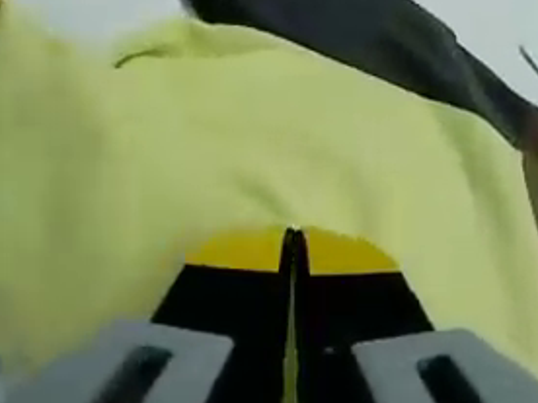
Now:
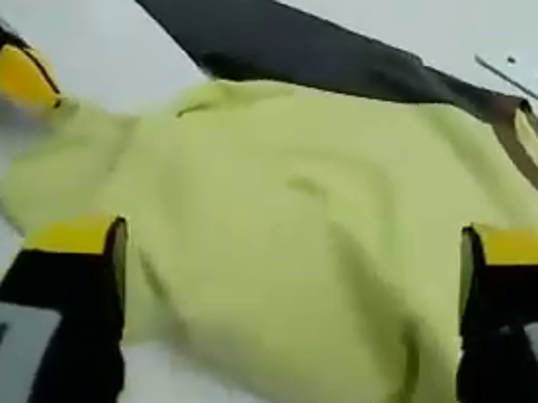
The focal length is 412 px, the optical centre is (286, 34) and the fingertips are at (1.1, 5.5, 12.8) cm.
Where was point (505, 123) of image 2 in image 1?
[537, 156]
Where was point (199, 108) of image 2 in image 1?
[153, 53]
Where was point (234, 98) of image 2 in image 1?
[202, 46]
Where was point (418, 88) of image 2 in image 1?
[443, 78]
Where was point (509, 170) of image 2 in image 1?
[527, 225]
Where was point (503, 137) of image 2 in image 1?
[531, 175]
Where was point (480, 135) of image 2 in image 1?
[506, 167]
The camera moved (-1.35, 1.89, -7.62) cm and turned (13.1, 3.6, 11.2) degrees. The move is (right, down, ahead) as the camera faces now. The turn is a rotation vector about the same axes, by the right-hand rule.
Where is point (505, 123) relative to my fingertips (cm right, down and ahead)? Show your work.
Match in image 1: (537, 156)
Lens distortion: noticeable, but triangulation still works here
Without the rotation = (537, 156) rotated by (-13.1, -3.6, -11.2) degrees = (551, 206)
Parallax in y = 206 − 123 = 83 px
Pixels from centre = 206 − 34 = 172 px
Depth = (focal length × move down − pixels from centre × move ahead) / parallax = (412 × 1.89 − 172 × (-7.62)) / 83 = (778.68 − (-1310.64)) / 83 = 2089.32 / 83 = 25.2 cm
Right of the camera ≈ 15.2 cm
Down from the camera ≈ 6.2 cm
Offset = (right, down, depth) − fingertips = (15.2, 6.2, 25.2) − (1.1, 5.5, 12.8) = (14.1, 0.7, 12.4) cm
Is that point where the fingertips would close? no
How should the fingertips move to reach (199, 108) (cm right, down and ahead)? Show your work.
Match in image 1: (153, 53)
Lens distortion: small
Without the rotation = (153, 53) rotated by (-13.1, -3.6, -11.2) degrees = (133, 182)
Parallax in y = 182 − 108 = 74 px
Pixels from centre = 182 − 34 = 148 px
Depth = (focal length × move down − pixels from centre × move ahead) / parallax = (412 × 1.89 − 148 × (-7.62)) / 74 = (778.68 − (-1127.76)) / 74 = 1906.44 / 74 = 25.8 cm
Right of the camera ≈ -5.6 cm
Down from the camera ≈ 4.8 cm
Offset = (right, down, depth) − fingertips = (-5.6, 4.8, 25.8) − (1.1, 5.5, 12.8) = (-6.7, -0.7, 13.0) cm
Is that point where the fingertips would close? no
